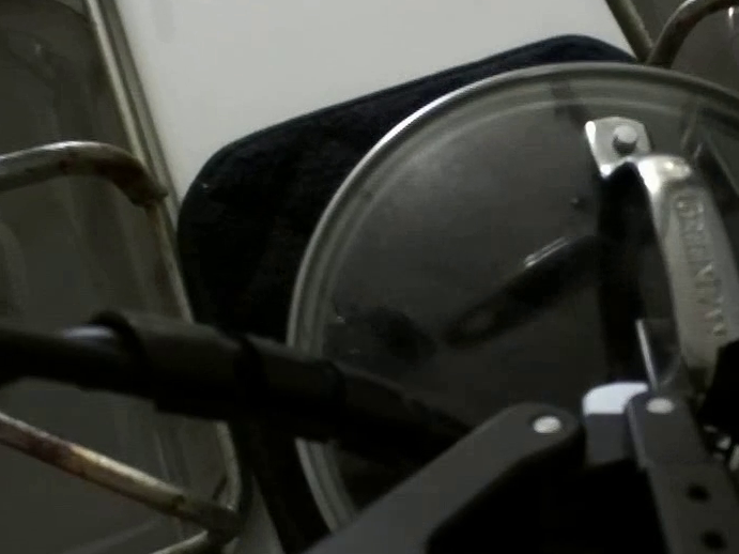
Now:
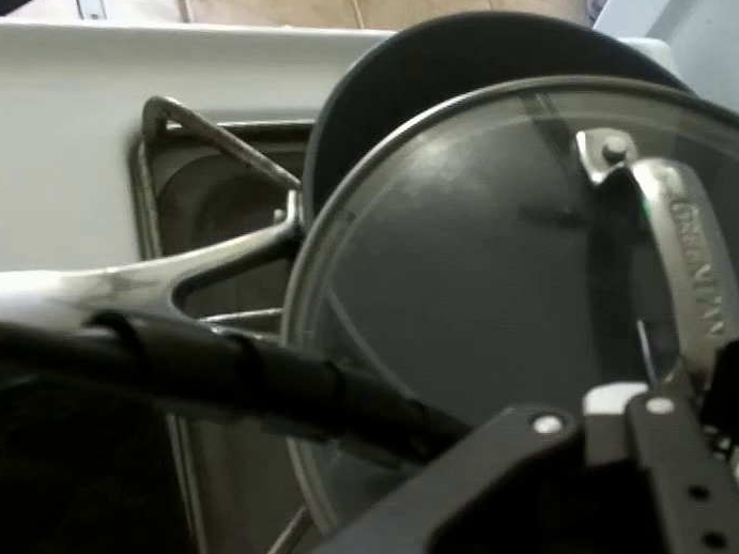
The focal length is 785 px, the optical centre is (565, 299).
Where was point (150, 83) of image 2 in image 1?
out of view
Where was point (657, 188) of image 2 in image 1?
moved
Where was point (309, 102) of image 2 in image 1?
out of view
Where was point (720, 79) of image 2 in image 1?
out of view
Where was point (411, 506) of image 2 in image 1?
on the gripper
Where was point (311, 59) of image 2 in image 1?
out of view
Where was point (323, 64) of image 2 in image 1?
out of view
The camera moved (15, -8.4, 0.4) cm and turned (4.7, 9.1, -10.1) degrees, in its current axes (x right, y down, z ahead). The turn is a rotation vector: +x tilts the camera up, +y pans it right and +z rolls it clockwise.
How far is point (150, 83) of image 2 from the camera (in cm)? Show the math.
Match in image 1: out of view, so can't triangulate
Depth ≈ 34.0 cm
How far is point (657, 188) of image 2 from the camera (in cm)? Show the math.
Match in image 1: it moved, so can't triangulate
Depth ≈ 17.0 cm
